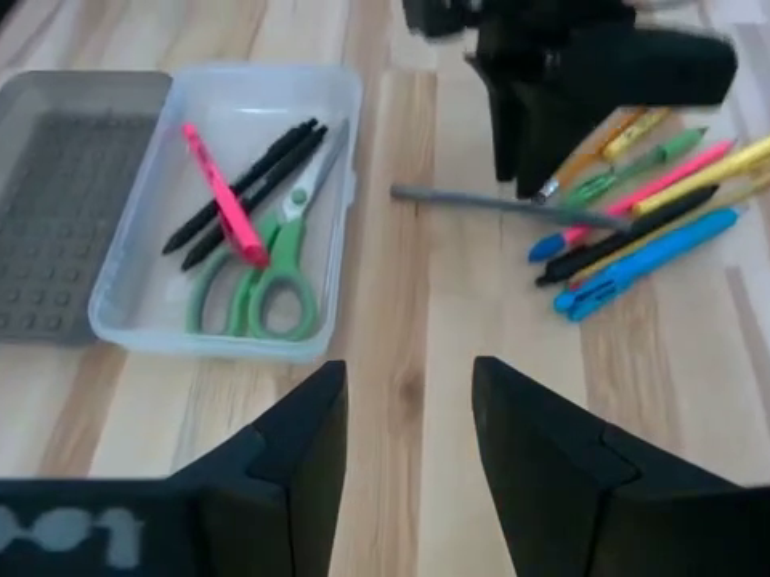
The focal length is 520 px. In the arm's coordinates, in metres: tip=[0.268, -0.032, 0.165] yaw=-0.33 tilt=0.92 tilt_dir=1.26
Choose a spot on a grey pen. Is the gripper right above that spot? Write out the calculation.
Grey pen: pixel (565, 217)
Where the gripper would land: (398, 522)
Error right in the picture ~ 0.110 m
Error up in the picture ~ 0.174 m
Picture right, in the arm's axes = (cos(yaw), sin(yaw)) = (cos(-0.33), sin(-0.33)) = (0.946, -0.324)
Picture up, in the arm's axes = (-sin(yaw), cos(yaw)) = (0.324, 0.946)
Move = error right * picture right + error up * picture up = 0.110 * (0.946, -0.324) + 0.174 * (0.324, 0.946) = (0.160, 0.129) m
Target = tip + move = (0.268, -0.032) + (0.160, 0.129) = (0.428, 0.097) m
Length of the move = sqrt(0.160**2 + 0.129**2) = 0.206 m
Lined up (within 0.02 m)? 0.206 >= 0.02, so no
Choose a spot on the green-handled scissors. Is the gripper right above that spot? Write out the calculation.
Green-handled scissors: pixel (279, 226)
Where the gripper would land: (398, 522)
Error right in the picture ~ -0.070 m
Error up in the picture ~ 0.174 m
Picture right, in the arm's axes = (cos(yaw), sin(yaw)) = (cos(-0.33), sin(-0.33)) = (0.946, -0.324)
Picture up, in the arm's axes = (-sin(yaw), cos(yaw)) = (0.324, 0.946)
Move = error right * picture right + error up * picture up = -0.070 * (0.946, -0.324) + 0.174 * (0.324, 0.946) = (-0.010, 0.187) m
Target = tip + move = (0.268, -0.032) + (-0.010, 0.187) = (0.258, 0.155) m
Length of the move = sqrt((-0.010)**2 + 0.187**2) = 0.187 m
Lined up (within 0.02 m)? 0.187 >= 0.02, so no
